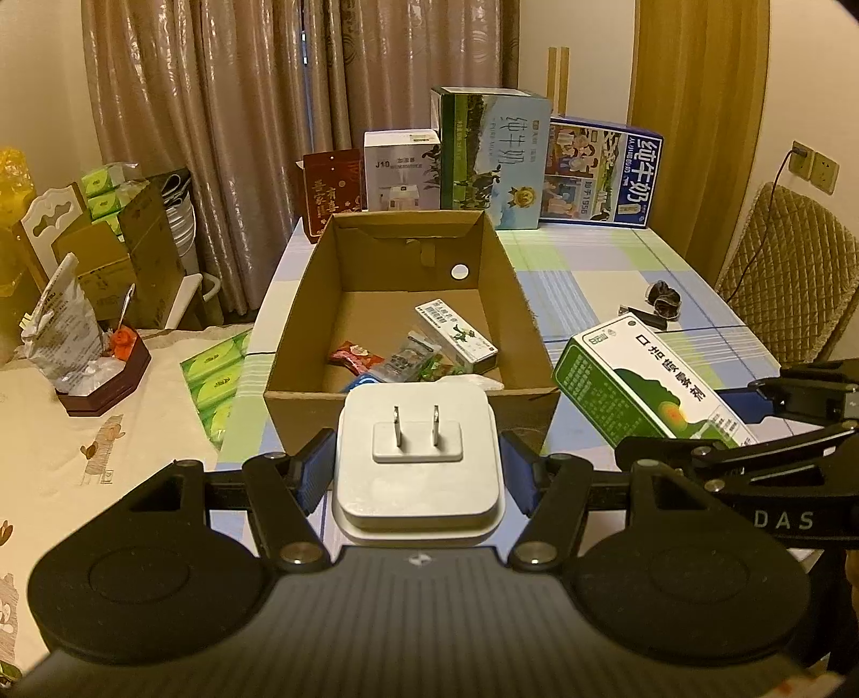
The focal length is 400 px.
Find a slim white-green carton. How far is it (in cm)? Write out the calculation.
Pixel: (456, 336)
Endpoints: (443, 350), (467, 322)
Span in the image = √((467 − 443)² + (350 − 322)²) = 37 px
Actual span ≈ 4.6 cm
Depth = focal length × actual span / span in the image = 400 × 4.6 / 37 = 49.7 cm
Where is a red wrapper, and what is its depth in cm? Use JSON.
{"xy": [357, 360], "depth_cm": 46.1}
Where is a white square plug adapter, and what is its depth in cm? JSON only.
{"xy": [416, 461], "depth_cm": 12.8}
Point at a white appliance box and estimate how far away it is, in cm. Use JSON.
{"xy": [402, 168], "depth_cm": 66.2}
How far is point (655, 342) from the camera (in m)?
0.188
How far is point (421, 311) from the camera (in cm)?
51.6
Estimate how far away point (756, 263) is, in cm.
80.5
